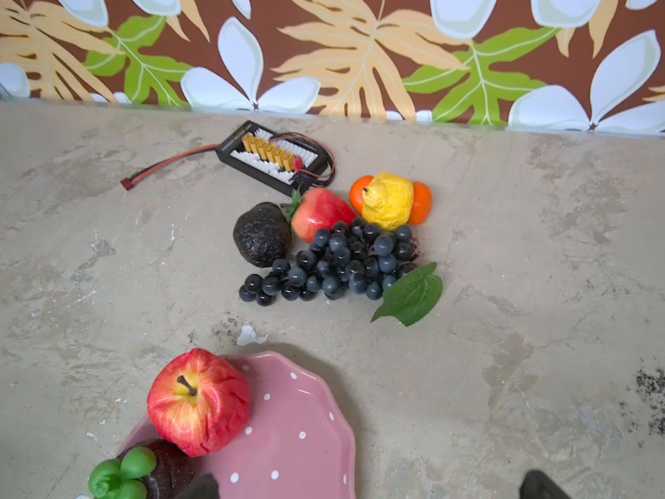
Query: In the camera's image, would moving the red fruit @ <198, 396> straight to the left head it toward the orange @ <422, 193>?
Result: no
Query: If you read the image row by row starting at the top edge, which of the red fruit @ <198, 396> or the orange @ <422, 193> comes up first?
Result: the orange
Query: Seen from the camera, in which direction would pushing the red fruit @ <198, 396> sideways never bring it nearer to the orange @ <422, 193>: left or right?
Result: left
